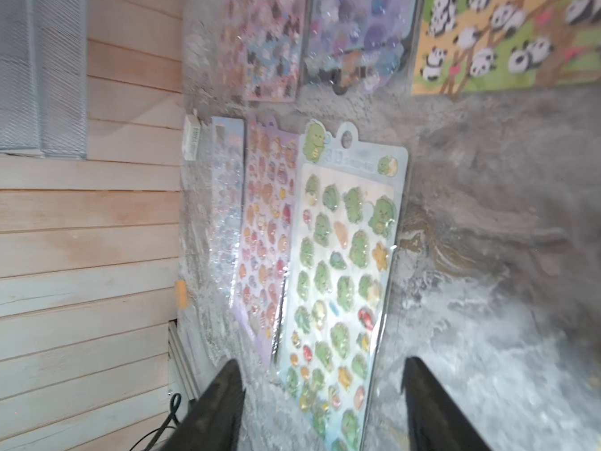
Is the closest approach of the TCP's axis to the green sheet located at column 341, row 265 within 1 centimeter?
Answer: No
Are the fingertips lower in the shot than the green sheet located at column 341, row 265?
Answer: Yes
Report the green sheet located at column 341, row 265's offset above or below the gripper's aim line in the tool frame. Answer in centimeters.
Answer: Down 2.6 centimeters
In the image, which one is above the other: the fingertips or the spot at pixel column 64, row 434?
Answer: The fingertips
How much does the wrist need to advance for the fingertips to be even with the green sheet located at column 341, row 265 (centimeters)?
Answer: 8.8 centimeters
